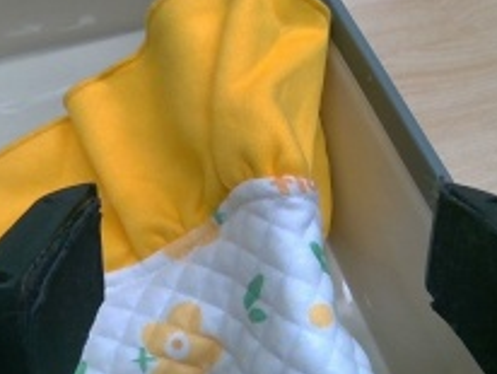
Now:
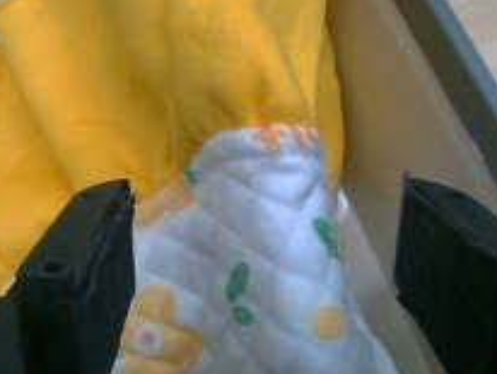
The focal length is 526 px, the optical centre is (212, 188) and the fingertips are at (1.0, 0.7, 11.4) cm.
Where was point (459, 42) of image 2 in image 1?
[413, 129]
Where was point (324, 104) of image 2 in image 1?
[318, 172]
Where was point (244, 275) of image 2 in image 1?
[259, 284]
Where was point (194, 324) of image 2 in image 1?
[215, 332]
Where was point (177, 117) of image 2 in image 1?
[214, 170]
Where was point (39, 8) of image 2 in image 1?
[106, 92]
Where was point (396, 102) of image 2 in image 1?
[372, 174]
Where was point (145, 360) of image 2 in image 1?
[173, 363]
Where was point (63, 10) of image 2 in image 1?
[124, 95]
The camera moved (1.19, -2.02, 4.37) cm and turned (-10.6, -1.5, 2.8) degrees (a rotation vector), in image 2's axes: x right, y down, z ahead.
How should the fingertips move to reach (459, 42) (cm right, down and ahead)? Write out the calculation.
In image 1: (413, 129)
Lens distortion: small
With the camera's turn undone = (413, 129) rotated by (10.6, 1.5, -2.8) degrees = (432, 15)
Disparity in x = 432 − 459 = -27 px
Pixels from centre = 432 − 212 = 220 px
Depth = (focal length × move right − pixels from centre × move ahead) / disparity = (526 × 1.19 − 220 × 4.37) / (-27) = (625.94 − 961.4) / (-27) = -335.46 / (-27) = 12.4 cm
Right of the camera = (x − centre x) × depth / focal length = (459 − 212) × 12.4 / 526 = 5.8 cm
Down from the camera = (y − centre y) × depth / focal length = (42 − 188) × 12.4 / 526 = -3.4 cm
From the fingertips = (right, down, depth) − fingertips = (5.8, -3.4, 12.4) − (1.0, 0.7, 11.4) = (4.8, -4.1, 1.0) cm
Between the fingers? no
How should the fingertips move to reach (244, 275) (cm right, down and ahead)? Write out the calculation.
In image 1: (259, 284)
Lens distortion: small
With the camera's turn undone = (259, 284) rotated by (10.6, 1.5, -2.8) degrees = (274, 183)
Disparity in y = 183 − 275 = -92 px
Pixels from centre = 183 − 188 = -5 px
Depth = (focal length × move down − pixels from centre × move ahead) / disparity = (526 × (-2.02) − (-5) × 4.37) / (-92) = (-1062.52 − (-21.85)) / (-92) = -1040.67 / (-92) = 11.3 cm
Right of the camera = (x − centre x) × depth / focal length = (244 − 212) × 11.3 / 526 = 0.7 cm
Down from the camera = (y − centre y) × depth / focal length = (275 − 188) × 11.3 / 526 = 1.9 cm
From the fingertips = (right, down, depth) − fingertips = (0.7, 1.9, 11.3) − (1.0, 0.7, 11.4) = (-0.3, 1.2, -0.1) cm
Between the fingers? maybe
